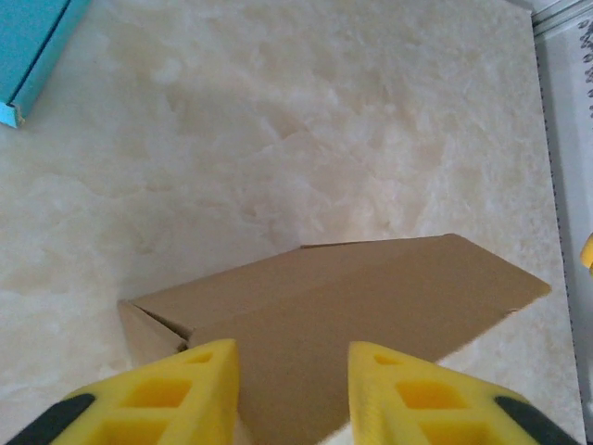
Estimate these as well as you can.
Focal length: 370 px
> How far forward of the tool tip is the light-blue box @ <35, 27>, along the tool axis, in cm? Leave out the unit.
16.6
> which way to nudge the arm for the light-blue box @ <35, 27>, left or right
left
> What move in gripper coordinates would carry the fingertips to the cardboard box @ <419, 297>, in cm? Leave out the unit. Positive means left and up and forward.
(-5.7, -3.0, 6.5)
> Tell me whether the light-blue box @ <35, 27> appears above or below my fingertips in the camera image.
above
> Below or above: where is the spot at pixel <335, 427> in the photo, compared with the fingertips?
below
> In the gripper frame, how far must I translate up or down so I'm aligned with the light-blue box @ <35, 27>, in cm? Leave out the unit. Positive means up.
8.3
